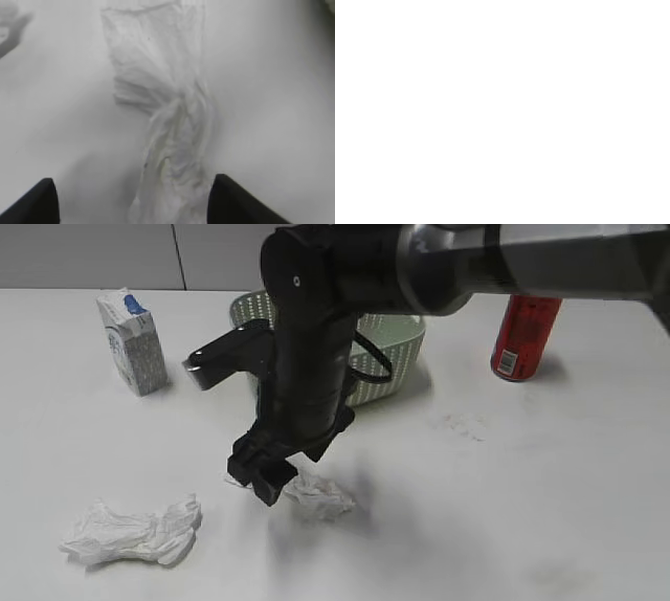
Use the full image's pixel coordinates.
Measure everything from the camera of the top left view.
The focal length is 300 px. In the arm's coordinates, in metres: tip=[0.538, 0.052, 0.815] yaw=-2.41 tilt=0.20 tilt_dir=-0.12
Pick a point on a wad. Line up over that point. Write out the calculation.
Wad: pixel (170, 181)
Spot straight below the gripper: (139, 178)
Gap right in the image: about 0.014 m
Gap up in the image: about -0.003 m
Image right, in the arm's axes = (cos(yaw), sin(yaw)) = (cos(-2.41), sin(-2.41)) = (-0.744, -0.668)
Image up, in the arm's axes = (-sin(yaw), cos(yaw)) = (0.668, -0.744)
Move = gap right * image right + gap up * image up = 0.014 * (-0.744, -0.668) + (-0.003) * (0.668, -0.744) = (-0.012, -0.007) m
New position = tip + move = (0.538, 0.052) + (-0.012, -0.007) = (0.526, 0.045) m
Length of the move = sqrt((-0.012)^2 + (-0.007)^2) = 0.014 m
Lined up before the move (within 0.02 m)? 0.014 < 0.02, so yes
